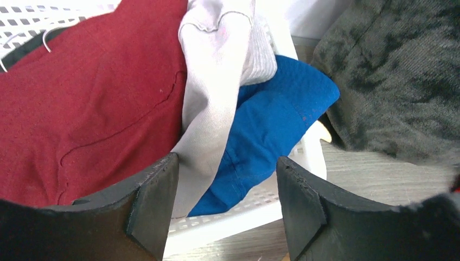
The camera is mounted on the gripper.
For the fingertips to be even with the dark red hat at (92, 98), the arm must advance 6.0 centimetres.
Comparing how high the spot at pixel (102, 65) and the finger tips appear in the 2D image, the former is higher.
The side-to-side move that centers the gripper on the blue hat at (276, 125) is 4.4 centimetres to the right.
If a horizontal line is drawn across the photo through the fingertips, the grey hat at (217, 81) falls above it.
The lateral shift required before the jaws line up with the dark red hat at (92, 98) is 10.9 centimetres to the left.
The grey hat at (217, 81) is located 4.9 centimetres from the end effector's fingertips.
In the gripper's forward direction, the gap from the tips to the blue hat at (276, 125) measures 5.5 centimetres.
